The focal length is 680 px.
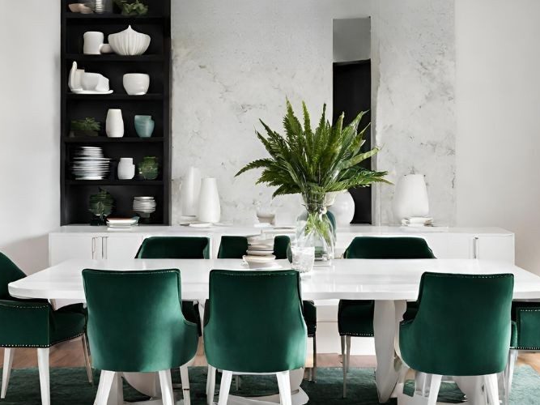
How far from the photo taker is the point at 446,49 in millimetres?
5538

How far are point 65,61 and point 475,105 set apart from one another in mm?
3380

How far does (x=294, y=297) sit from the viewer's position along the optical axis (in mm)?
2708

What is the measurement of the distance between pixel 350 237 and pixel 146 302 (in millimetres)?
2576

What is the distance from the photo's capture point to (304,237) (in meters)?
3.39

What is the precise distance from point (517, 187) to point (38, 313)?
3.96m

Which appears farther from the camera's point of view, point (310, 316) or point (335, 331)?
point (335, 331)

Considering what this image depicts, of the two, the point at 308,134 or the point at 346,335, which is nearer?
the point at 308,134

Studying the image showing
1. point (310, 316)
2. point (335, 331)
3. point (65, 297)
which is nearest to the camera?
point (65, 297)

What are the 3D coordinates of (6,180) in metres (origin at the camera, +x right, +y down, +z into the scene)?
(-1.93, -0.16, 4.99)

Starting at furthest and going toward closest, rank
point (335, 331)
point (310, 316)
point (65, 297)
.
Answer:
point (335, 331) → point (310, 316) → point (65, 297)

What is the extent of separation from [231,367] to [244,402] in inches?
30.9

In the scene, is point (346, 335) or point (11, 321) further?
point (346, 335)

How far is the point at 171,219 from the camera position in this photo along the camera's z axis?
563 centimetres

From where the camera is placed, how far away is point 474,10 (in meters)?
5.52

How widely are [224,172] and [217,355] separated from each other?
3.01 metres

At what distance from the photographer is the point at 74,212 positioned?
5807 mm

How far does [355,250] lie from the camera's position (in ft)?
14.0

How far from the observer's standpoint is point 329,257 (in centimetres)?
364

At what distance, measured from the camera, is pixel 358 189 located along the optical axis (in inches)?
222

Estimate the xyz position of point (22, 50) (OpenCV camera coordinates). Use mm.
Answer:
(-1863, -1141, 5121)

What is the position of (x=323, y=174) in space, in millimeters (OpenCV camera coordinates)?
(258, -135, 3278)

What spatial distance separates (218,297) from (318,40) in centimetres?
340
